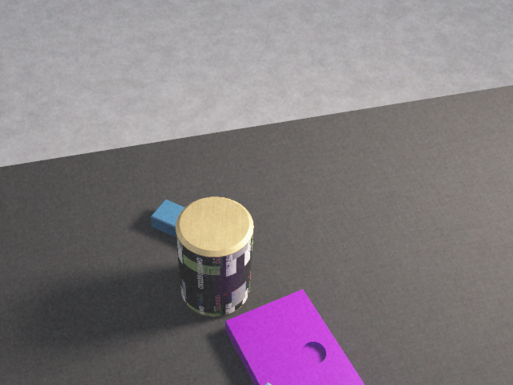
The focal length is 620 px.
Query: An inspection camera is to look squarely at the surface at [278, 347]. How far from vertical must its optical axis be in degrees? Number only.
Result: 0
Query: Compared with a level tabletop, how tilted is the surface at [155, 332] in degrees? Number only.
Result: 0
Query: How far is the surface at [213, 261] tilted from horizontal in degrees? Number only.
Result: 89
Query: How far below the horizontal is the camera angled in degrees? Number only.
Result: 47
